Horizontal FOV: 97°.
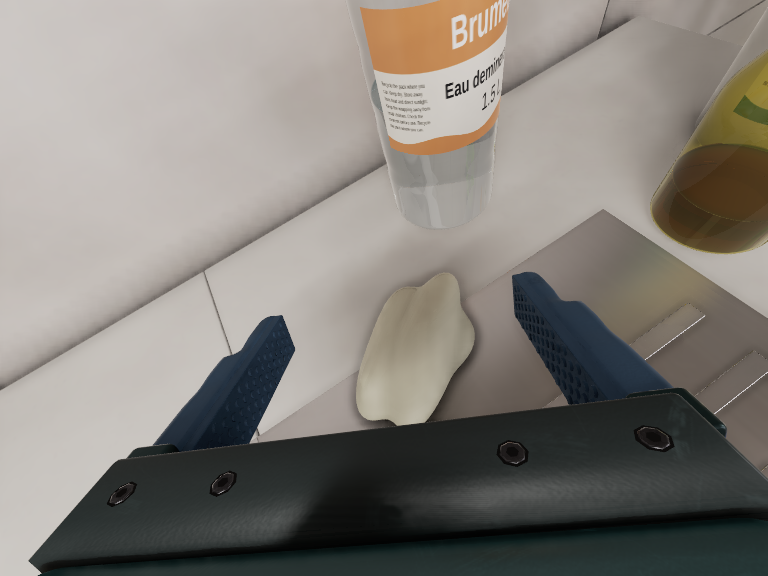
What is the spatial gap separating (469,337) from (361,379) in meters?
0.08

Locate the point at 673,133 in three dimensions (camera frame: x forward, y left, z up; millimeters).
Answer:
(296, -254, 135)

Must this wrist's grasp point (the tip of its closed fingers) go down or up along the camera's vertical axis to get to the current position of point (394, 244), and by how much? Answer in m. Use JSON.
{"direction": "up", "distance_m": 0.050}

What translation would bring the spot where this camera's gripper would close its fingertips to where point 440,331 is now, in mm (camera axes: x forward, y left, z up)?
(52, -29, -14)

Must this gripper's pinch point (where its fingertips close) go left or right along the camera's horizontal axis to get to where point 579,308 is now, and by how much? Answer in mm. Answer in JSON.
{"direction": "right", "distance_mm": 57}

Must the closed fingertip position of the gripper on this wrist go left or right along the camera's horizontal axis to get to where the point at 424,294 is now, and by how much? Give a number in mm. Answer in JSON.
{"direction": "right", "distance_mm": 21}

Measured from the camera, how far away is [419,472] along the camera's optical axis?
54 mm

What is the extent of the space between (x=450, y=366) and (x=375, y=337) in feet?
0.17

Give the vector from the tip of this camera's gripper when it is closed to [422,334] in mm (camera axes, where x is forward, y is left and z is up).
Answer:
(50, -18, -16)

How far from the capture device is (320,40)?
0.25 meters

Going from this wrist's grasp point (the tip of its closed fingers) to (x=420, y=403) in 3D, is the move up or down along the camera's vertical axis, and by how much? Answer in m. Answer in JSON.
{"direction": "down", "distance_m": 0.053}

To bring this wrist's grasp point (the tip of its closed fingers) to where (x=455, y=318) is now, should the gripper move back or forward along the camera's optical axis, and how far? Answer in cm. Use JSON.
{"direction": "forward", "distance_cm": 6.3}

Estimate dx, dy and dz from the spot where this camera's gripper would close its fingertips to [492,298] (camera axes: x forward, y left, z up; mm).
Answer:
(100, -76, 4)

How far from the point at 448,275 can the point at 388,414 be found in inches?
3.86

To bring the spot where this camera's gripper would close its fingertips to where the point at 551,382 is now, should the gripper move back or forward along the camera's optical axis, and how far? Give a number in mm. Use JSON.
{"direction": "forward", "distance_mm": 63}

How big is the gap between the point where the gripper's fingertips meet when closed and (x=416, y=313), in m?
0.06

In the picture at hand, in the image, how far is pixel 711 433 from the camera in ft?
0.16

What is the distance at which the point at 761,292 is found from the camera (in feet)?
0.71

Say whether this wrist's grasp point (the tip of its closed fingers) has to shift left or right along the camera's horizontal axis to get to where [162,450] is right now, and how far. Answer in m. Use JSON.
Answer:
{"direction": "left", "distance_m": 0.061}

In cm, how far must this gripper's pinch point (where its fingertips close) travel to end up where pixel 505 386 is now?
11.3
